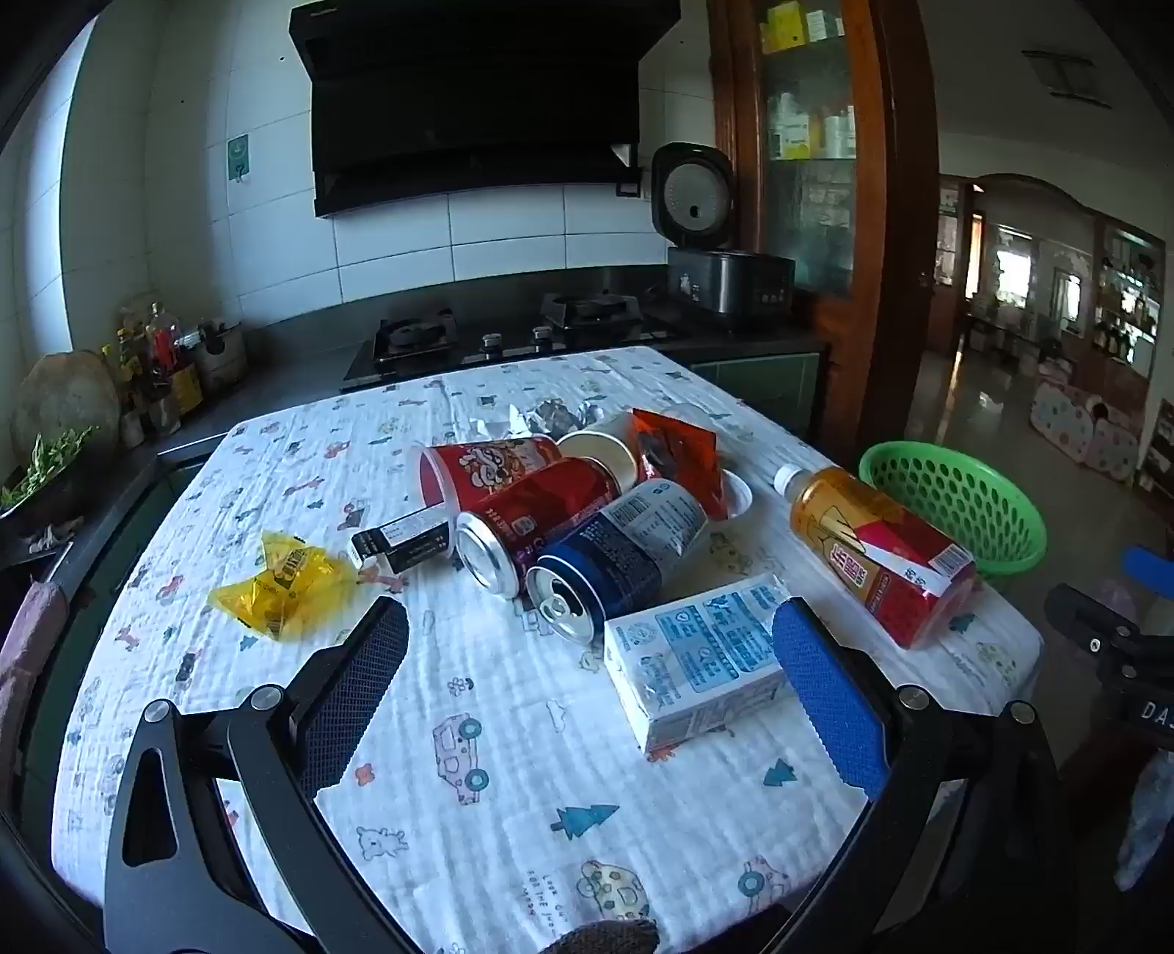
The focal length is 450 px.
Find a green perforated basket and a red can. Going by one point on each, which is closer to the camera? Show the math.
Green perforated basket: pixel (947, 488), depth ≈ 49.8 cm
Red can: pixel (503, 534), depth ≈ 26.7 cm
Comparison: 26.7 < 49.8
Closer to the camera: red can
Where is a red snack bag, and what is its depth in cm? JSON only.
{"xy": [679, 452], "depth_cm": 37.9}
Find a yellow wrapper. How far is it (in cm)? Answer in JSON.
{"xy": [303, 584], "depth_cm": 27.9}
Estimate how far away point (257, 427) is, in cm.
60.2
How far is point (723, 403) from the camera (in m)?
0.58
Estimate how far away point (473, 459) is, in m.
0.32
